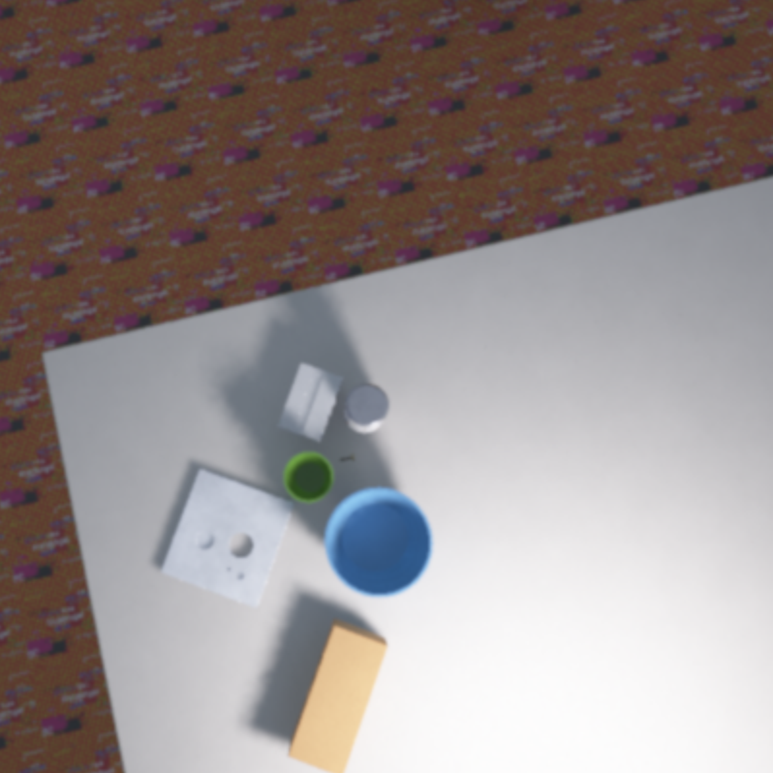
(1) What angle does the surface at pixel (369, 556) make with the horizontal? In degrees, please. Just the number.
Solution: 1
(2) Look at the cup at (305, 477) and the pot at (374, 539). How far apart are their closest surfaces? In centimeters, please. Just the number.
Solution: 2.4
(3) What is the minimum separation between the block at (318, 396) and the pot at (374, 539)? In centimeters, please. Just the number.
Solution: 10.2
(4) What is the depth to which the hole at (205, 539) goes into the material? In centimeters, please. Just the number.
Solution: 0.5
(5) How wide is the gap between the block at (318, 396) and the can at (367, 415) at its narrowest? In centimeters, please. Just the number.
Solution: 1.9
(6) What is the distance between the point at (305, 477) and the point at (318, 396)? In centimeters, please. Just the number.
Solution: 13.8
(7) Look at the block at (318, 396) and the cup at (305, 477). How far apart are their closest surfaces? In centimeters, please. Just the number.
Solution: 2.7
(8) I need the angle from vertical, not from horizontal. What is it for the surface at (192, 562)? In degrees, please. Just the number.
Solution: 90
